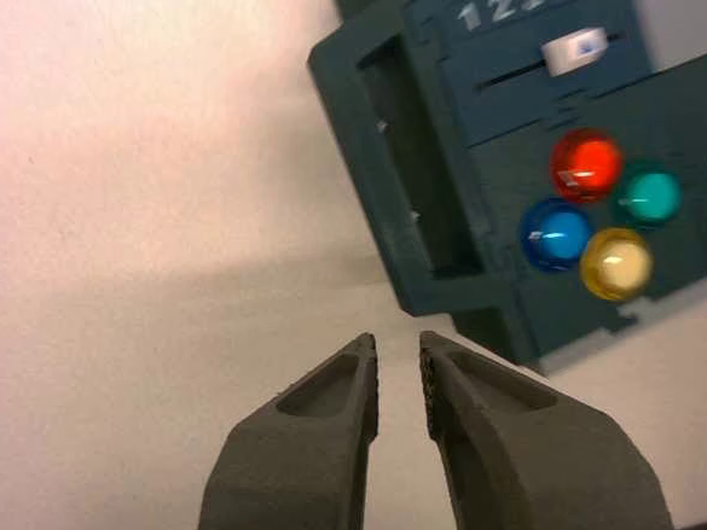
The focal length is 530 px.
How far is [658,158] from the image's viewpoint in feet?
0.778

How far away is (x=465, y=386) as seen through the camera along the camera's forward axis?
0.321ft

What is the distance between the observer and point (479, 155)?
22.0 centimetres

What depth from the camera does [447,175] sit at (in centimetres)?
22.5

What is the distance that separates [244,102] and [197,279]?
0.100 meters

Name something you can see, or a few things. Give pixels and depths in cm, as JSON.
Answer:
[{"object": "box", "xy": [390, 170], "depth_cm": 21.4}, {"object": "pale counter", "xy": [94, 335], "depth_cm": 28.1}, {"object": "white slider", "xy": [575, 52], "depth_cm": 20.9}]

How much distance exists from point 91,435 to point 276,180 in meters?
0.171

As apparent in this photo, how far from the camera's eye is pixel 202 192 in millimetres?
284

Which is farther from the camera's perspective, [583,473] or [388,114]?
[388,114]

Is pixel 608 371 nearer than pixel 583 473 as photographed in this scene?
No

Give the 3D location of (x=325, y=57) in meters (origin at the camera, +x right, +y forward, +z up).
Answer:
(-0.011, 0.205, 0.082)

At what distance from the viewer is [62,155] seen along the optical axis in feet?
0.888

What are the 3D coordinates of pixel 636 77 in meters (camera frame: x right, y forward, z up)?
(0.127, 0.231, 0.085)

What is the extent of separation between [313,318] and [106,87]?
16.4cm

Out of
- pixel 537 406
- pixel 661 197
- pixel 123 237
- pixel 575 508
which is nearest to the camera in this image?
pixel 575 508

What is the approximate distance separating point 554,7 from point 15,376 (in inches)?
12.49

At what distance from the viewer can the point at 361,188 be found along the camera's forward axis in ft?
0.706

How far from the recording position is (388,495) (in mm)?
318
